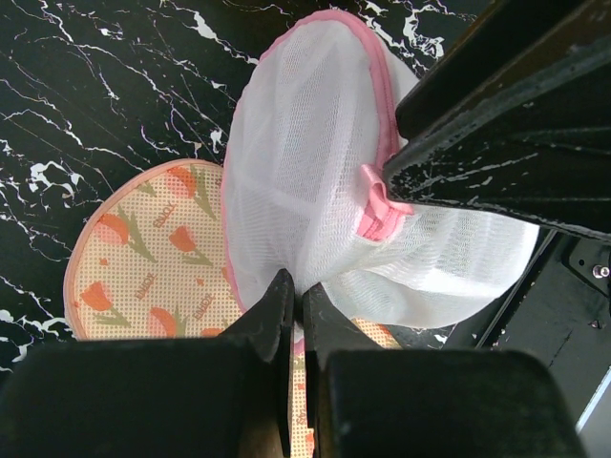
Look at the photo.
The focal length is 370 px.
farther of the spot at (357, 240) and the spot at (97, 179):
spot at (97, 179)
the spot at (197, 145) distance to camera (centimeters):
33
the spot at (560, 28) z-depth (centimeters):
6
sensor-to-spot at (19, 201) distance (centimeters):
31
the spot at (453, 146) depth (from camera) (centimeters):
8
